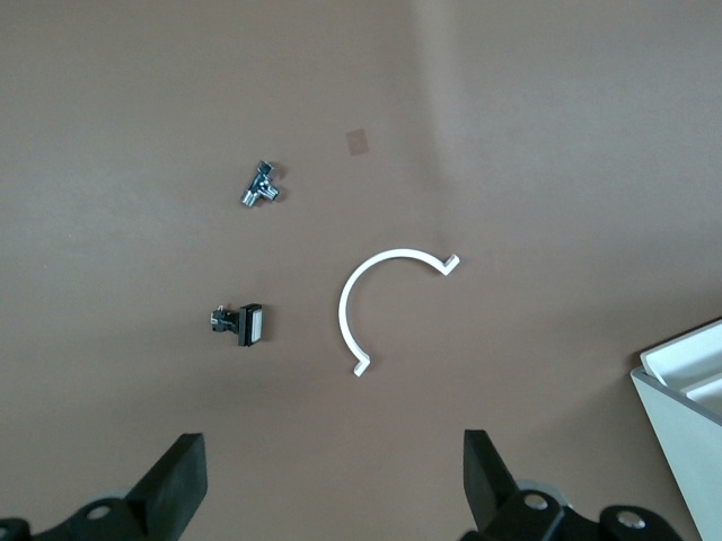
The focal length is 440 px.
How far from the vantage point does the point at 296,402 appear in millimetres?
588

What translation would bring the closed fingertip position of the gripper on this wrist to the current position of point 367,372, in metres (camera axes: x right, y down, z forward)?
(0.014, 0.067, 0.417)

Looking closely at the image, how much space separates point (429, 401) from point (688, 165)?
1.465 feet

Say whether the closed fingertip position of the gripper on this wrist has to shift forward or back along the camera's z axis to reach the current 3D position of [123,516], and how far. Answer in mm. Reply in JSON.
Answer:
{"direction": "back", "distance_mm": 63}

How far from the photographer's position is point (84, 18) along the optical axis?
1.756ft

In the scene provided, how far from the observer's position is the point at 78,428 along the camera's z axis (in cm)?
59.7

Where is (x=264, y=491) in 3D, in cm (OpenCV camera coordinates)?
(-13.9, 30.1, 60.3)

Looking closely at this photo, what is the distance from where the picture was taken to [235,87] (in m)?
0.542

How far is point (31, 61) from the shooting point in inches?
21.33

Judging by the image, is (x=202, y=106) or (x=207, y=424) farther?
(x=207, y=424)

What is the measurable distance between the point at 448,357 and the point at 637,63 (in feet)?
1.426

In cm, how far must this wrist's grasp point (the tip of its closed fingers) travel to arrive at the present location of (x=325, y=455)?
47.1

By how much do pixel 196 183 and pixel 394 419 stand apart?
1.327ft

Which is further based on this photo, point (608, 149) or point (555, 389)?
point (555, 389)

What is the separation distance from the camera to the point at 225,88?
0.543m

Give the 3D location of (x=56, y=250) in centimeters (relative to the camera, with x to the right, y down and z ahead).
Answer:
(-40.4, -3.2, 56.9)

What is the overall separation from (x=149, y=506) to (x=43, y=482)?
2.201ft

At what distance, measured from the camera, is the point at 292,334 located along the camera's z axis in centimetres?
57.7

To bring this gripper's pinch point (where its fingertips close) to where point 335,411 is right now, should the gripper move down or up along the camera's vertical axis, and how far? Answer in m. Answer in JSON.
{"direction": "down", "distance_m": 0.122}

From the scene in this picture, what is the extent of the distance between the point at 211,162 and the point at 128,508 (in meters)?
0.508

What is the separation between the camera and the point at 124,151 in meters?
0.553

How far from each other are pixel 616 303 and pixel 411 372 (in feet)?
0.926

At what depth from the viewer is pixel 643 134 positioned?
54.1 centimetres

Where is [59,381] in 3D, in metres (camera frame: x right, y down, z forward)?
(-0.416, 0.145, 0.590)

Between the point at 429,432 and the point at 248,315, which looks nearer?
the point at 248,315
